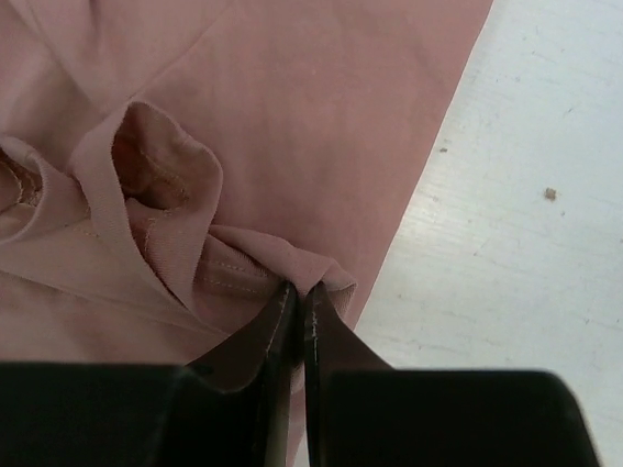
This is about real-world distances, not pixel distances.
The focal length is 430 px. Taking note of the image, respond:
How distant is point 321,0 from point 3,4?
4.75 inches

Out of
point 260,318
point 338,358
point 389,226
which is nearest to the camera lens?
point 338,358

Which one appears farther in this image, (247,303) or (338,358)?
(247,303)

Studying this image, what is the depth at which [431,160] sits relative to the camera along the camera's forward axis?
19.3cm

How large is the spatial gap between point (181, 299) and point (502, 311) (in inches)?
5.75

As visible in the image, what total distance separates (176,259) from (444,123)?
128 mm

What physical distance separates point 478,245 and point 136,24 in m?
0.172

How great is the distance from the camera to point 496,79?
19.1cm

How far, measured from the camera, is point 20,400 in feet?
0.108

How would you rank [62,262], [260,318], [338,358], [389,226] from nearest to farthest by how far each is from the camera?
[338,358]
[260,318]
[62,262]
[389,226]

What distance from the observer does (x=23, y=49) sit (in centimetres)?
16.9

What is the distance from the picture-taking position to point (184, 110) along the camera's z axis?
172 mm

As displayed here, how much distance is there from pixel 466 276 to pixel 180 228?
12.9 centimetres

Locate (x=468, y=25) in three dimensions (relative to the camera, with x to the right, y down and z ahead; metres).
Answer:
(0.066, -0.087, 0.180)

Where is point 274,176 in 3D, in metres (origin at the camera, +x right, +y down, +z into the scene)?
(-0.015, -0.023, 0.177)

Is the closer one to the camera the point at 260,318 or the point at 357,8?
the point at 260,318

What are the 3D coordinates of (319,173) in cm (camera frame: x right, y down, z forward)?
(0.3, -2.5, 17.7)

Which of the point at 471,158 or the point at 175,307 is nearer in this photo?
the point at 175,307

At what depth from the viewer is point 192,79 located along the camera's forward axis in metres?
0.172

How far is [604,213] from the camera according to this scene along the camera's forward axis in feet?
0.654

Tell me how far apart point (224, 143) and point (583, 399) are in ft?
0.693

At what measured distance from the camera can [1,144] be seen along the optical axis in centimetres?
15.7

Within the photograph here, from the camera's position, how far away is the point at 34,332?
6.80 inches
